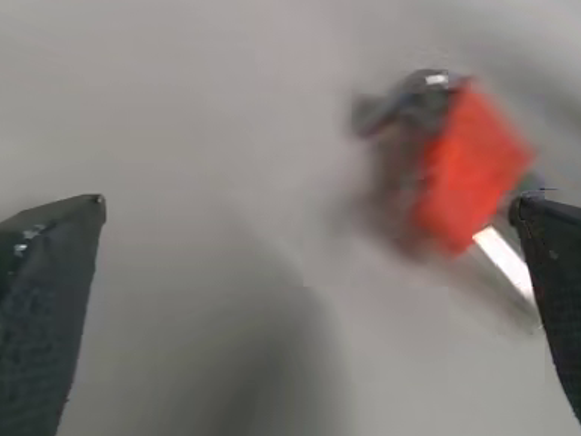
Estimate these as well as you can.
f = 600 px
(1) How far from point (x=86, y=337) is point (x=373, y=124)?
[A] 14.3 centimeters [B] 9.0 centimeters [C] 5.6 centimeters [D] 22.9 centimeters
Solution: [B] 9.0 centimeters
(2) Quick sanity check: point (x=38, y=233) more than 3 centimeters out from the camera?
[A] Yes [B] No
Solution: [A] Yes
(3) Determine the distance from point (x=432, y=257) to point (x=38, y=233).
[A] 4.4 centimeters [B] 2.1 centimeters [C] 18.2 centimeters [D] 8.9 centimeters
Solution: [D] 8.9 centimeters
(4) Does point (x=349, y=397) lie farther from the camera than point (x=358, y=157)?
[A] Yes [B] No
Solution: [B] No
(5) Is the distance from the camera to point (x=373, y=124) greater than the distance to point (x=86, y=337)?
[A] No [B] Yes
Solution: [B] Yes
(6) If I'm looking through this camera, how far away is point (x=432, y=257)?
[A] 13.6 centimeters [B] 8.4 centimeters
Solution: [A] 13.6 centimeters
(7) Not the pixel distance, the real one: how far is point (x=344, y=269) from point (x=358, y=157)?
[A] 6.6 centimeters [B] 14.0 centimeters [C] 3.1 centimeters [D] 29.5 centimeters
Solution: [C] 3.1 centimeters
